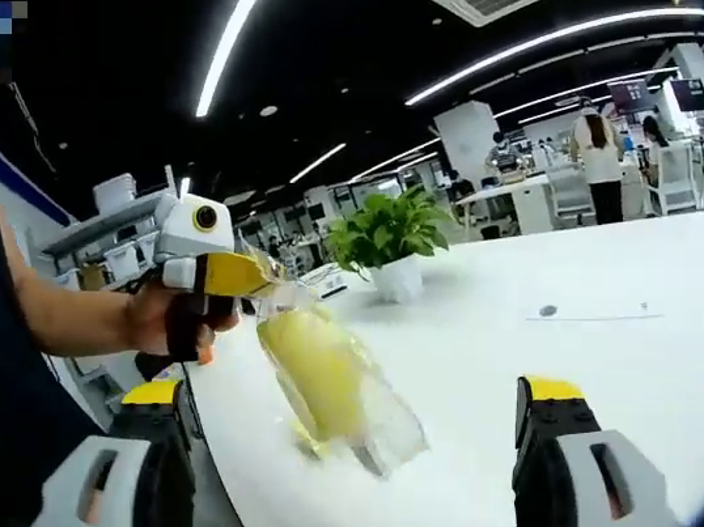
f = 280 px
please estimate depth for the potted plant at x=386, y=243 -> 74 centimetres
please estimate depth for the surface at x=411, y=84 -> 349 centimetres
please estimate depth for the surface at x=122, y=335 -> 22 centimetres
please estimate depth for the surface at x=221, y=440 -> 40 centimetres
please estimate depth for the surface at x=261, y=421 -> 44 centimetres
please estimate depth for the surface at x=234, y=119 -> 296 centimetres
